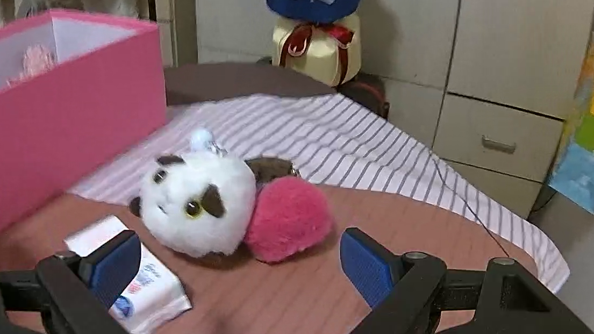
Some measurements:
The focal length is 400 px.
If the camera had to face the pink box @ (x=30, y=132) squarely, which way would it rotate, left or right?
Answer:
left
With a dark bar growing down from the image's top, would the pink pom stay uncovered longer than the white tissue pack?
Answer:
no
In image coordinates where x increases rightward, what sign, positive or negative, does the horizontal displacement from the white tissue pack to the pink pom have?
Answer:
positive
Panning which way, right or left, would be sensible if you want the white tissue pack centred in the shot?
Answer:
left
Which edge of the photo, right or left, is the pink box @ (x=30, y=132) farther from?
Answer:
right
